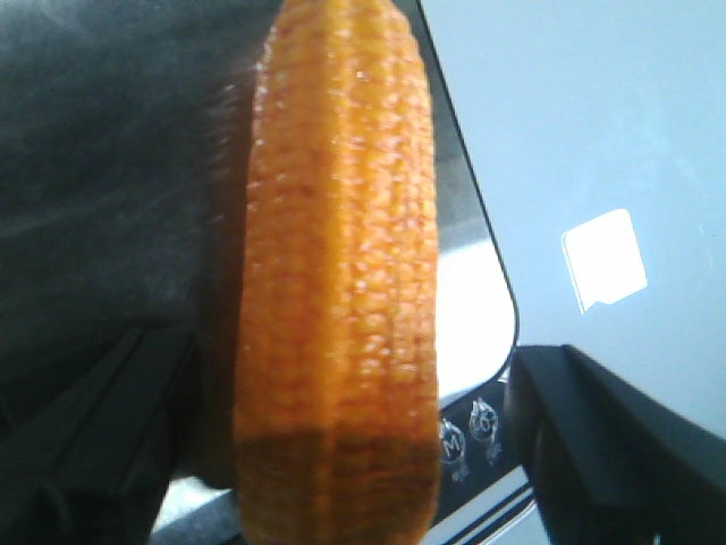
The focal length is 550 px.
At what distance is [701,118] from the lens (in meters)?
0.277

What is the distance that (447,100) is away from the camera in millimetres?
168

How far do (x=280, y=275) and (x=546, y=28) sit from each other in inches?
7.32

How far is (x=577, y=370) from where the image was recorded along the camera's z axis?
9.7cm

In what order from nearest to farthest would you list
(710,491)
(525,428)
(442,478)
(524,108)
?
(710,491), (525,428), (442,478), (524,108)

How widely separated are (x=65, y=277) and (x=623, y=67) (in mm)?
242

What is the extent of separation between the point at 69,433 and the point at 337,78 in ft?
0.248

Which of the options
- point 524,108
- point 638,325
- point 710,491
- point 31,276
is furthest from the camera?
point 638,325

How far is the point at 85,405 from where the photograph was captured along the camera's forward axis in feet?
0.273

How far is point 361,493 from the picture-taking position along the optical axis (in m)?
0.100

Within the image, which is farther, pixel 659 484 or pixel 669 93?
pixel 669 93

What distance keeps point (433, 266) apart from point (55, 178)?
84 millimetres

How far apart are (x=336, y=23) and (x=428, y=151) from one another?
33mm

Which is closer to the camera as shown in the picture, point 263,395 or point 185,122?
point 263,395

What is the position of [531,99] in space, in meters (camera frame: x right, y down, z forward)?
(0.069, -0.061, 0.230)

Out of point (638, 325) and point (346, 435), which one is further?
point (638, 325)

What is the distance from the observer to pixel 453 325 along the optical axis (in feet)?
0.547

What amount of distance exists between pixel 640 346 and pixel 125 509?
0.239 meters

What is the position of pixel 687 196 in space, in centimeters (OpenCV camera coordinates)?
(15.6, -2.4, 27.1)

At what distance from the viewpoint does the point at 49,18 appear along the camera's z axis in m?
0.123

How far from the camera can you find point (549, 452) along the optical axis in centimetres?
8.6

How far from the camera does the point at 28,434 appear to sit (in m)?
0.077

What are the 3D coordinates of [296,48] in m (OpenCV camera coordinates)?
(-0.013, -0.040, 0.111)
